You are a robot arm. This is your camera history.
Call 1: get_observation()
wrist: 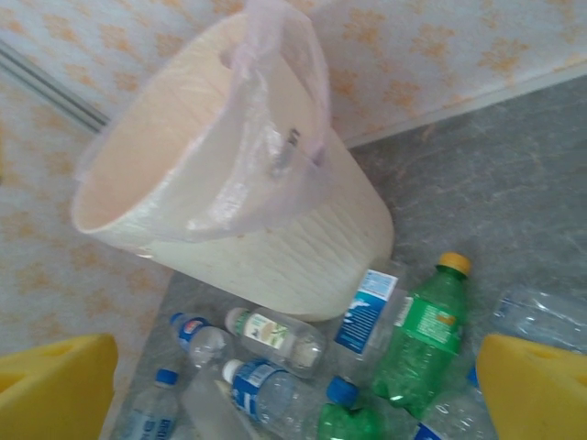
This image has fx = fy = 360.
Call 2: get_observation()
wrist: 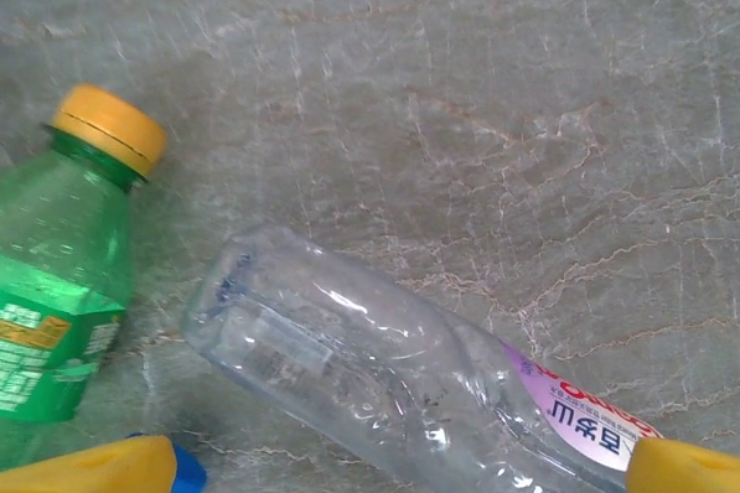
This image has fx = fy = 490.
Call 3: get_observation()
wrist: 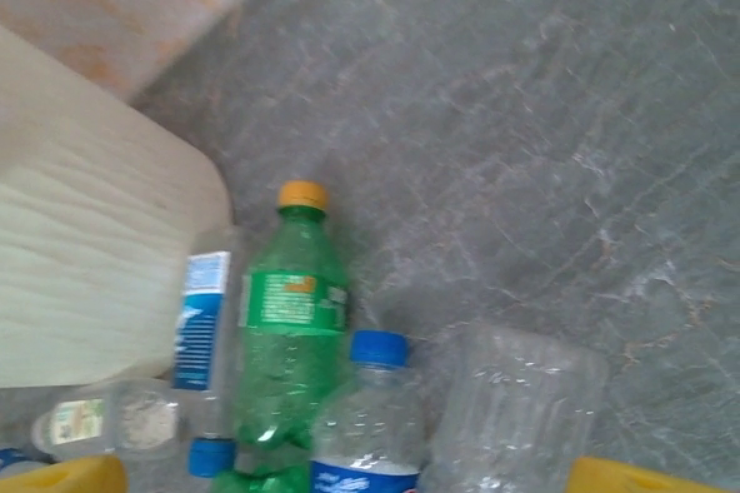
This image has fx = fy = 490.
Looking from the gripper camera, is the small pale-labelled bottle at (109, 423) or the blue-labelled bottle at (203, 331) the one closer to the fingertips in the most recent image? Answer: blue-labelled bottle
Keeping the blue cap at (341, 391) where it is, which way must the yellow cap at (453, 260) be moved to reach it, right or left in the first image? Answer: left
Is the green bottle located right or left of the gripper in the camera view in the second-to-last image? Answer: left
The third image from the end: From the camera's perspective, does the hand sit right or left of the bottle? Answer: left
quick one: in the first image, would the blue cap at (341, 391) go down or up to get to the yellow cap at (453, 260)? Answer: up
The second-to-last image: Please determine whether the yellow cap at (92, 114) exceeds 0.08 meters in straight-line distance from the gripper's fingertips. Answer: Yes
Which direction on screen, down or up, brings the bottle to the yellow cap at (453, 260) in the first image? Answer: up
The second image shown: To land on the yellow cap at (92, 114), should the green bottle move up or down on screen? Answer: up
